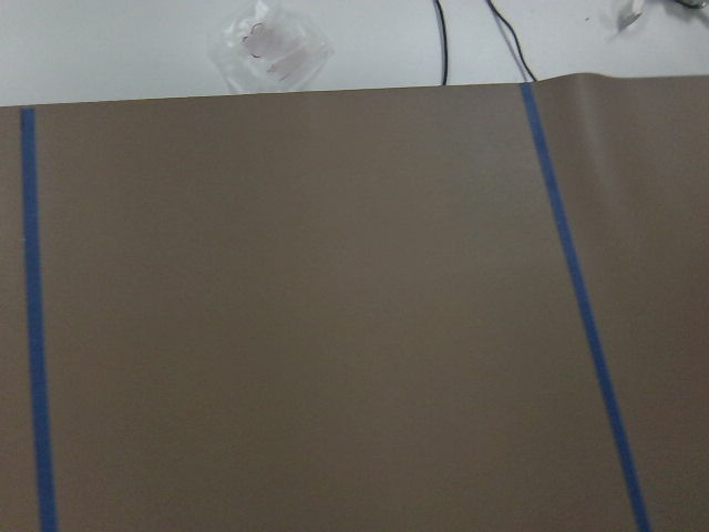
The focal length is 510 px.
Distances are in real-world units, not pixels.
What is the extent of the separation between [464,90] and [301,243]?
18.8 centimetres

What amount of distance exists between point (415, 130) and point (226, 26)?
269 millimetres

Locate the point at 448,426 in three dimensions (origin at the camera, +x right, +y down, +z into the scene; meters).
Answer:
(0.066, 0.112, 0.364)

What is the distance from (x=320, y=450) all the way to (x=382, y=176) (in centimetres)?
20.6

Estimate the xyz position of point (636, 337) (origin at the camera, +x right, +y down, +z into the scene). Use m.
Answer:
(0.219, 0.054, 0.399)

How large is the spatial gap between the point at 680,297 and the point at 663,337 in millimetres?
38

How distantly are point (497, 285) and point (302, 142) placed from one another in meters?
0.185

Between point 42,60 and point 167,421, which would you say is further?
point 42,60

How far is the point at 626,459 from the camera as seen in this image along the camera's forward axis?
1.234 feet

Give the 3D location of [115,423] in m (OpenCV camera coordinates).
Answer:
(-0.156, 0.102, 0.336)

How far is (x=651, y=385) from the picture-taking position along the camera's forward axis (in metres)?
0.392

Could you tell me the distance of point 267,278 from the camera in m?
0.369

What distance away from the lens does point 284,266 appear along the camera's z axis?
0.372 m

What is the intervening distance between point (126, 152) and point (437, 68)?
1.126ft

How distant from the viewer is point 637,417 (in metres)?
0.385

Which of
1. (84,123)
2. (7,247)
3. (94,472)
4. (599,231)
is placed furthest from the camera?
(599,231)

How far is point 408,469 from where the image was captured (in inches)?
13.93

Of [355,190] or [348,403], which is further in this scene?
[355,190]

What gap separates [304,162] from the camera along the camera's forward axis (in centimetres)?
39.1

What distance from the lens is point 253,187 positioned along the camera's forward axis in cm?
38.2

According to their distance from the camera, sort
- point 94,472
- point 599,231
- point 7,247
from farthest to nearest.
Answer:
1. point 599,231
2. point 7,247
3. point 94,472

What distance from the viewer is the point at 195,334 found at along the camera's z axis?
0.354 metres
